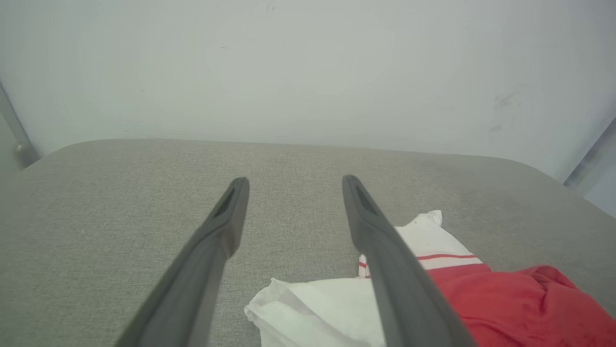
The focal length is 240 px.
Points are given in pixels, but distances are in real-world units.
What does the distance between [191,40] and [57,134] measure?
465mm

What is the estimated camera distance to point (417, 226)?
26.4cm

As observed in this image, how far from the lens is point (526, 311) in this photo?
0.165 metres

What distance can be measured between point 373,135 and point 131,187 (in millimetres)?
606

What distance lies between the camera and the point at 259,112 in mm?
637

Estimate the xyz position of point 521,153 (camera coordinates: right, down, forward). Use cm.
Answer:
(77.9, -4.4, 82.6)

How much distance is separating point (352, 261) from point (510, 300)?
0.451 ft

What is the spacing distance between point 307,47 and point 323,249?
1.596ft

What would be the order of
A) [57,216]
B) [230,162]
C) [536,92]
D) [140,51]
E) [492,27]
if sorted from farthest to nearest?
[536,92], [492,27], [140,51], [230,162], [57,216]

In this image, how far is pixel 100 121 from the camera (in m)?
0.604

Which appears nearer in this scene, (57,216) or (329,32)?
(57,216)

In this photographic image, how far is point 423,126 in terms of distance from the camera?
2.359 ft

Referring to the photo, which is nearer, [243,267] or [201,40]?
[243,267]

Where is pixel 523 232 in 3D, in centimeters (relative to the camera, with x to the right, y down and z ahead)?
(31.9, 9.8, 33.4)

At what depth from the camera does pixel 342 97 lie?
0.644 m

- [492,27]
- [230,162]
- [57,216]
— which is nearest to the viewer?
[57,216]

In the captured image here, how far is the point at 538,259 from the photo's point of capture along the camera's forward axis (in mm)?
294

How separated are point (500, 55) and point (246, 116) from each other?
28.48 inches

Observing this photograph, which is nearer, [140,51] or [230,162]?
[230,162]

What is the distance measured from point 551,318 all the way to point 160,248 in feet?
1.135

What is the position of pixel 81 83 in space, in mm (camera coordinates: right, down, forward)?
(-547, -200, 550)

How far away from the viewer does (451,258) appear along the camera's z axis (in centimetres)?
23.1

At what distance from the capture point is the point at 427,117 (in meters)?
0.707
